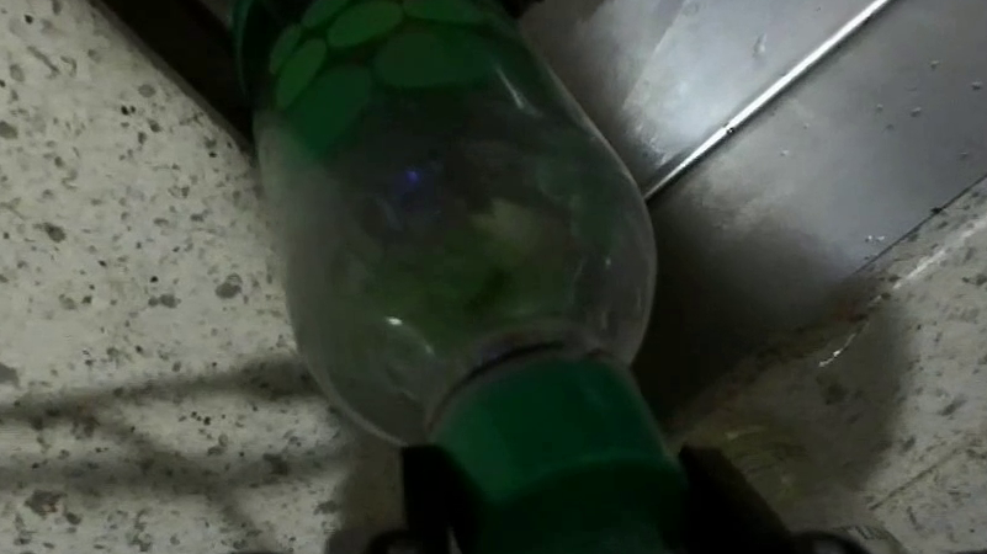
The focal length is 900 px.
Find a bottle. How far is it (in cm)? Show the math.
Pixel: (452, 195)
Opposite edges: (288, 307), (650, 233)
Span in pixels = sqrt((650 - 288)**2 + (307 - 233)**2) = 369 px
Real span ~ 7.9 cm
Depth = focal length * real span / span in pixels = 900 * 7.9 / 369 = 19.3 cm
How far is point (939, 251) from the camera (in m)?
0.36
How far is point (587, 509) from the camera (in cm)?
14.8
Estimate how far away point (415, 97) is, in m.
0.19
